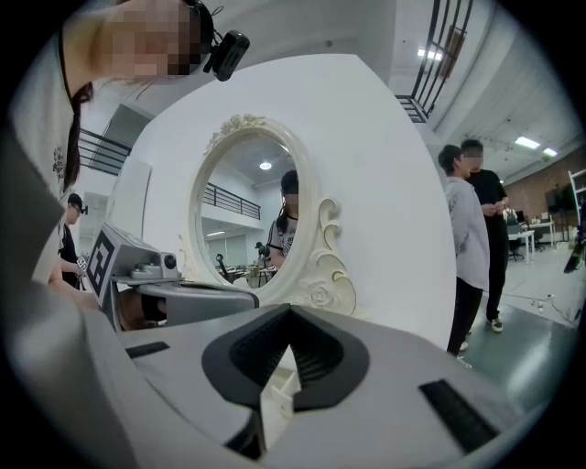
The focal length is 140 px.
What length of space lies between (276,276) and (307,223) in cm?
15.5

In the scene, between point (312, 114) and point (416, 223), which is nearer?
point (416, 223)

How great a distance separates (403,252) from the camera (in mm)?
277

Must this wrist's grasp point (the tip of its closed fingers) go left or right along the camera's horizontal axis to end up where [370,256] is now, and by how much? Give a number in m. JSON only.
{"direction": "right", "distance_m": 0.187}

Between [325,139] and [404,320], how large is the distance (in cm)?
52.9

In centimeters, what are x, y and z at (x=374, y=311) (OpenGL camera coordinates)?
(19.8, -19.0, -28.5)

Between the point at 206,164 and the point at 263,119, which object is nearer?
the point at 263,119

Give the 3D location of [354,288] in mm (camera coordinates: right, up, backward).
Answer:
(134, -119, -280)

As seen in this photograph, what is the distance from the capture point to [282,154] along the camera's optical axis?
380 millimetres

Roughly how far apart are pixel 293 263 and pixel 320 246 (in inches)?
2.91

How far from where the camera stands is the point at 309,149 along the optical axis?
35.6 centimetres

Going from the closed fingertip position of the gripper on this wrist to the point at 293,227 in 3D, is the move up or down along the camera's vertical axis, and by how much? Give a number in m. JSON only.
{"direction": "up", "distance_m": 0.070}

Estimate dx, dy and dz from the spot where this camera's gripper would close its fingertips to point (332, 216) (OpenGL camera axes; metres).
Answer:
(0.099, 0.095, -0.214)

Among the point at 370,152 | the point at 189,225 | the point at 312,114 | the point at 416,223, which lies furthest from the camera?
the point at 189,225

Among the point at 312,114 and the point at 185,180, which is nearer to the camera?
the point at 312,114

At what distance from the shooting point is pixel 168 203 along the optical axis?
591 mm

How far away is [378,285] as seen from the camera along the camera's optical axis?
0.288 meters

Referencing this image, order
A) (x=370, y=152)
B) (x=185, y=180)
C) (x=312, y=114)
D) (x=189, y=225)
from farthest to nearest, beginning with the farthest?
1. (x=185, y=180)
2. (x=189, y=225)
3. (x=312, y=114)
4. (x=370, y=152)

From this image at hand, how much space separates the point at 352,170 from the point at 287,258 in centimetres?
27.8

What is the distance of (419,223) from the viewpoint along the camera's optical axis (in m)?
0.268

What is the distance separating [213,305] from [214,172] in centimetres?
59.2

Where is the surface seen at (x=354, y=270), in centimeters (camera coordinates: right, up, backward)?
(14.4, -8.7, -30.7)

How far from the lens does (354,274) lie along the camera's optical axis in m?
0.307

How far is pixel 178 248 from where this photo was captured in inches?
18.73

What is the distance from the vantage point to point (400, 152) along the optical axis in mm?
288

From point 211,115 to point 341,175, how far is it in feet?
2.408

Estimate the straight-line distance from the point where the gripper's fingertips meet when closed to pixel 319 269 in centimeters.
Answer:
22.1
